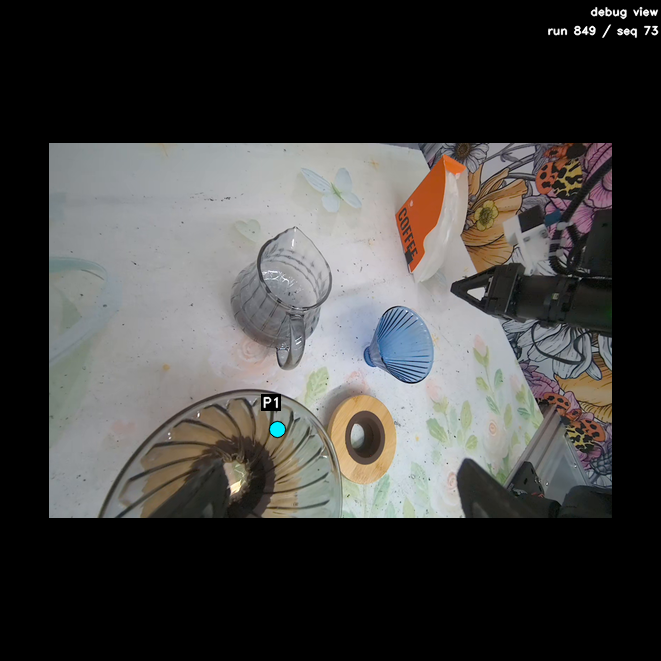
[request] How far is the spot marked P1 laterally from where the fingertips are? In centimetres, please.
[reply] 4.0cm to the left.
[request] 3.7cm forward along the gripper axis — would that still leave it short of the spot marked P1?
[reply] Yes.
